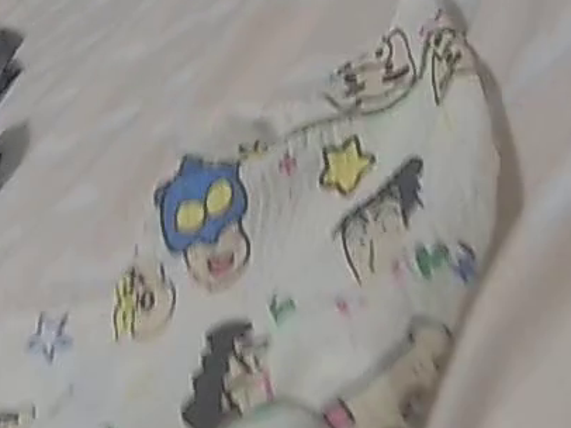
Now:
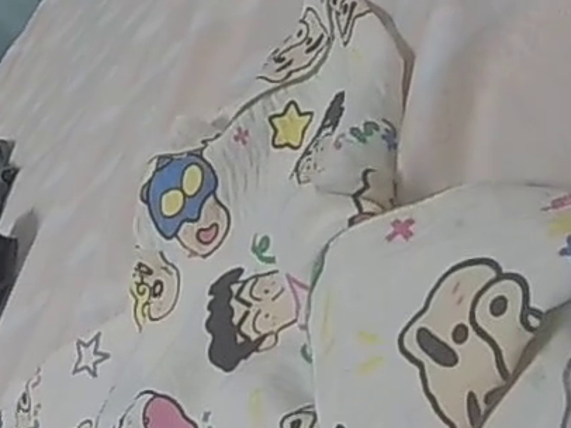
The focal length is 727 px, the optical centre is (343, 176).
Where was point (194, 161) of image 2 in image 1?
[227, 175]
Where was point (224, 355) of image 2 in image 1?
[202, 417]
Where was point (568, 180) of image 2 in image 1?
out of view
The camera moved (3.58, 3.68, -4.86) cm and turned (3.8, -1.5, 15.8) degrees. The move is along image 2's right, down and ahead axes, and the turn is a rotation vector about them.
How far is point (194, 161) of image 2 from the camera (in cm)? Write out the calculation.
Match in image 1: (227, 175)
Lens distortion: small
Without the rotation = (227, 175) rotated by (-3.8, 1.5, -15.8) degrees = (257, 252)
Shift in y = 252 − 161 = 91 px
Pixels from centre = 252 − 176 = 76 px
Depth = (focal length × move down − pixels from centre × move ahead) ÷ shift = (727 × 3.68 − 76 × (-4.86)) ÷ 91 = (2675.36 − (-369.36)) ÷ 91 = 3044.72 ÷ 91 = 33.5 cm
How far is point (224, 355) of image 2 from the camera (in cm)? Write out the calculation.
Match in image 1: (202, 417)
Lens distortion: too large to triangulate
Depth by eye ≈ 29.2 cm
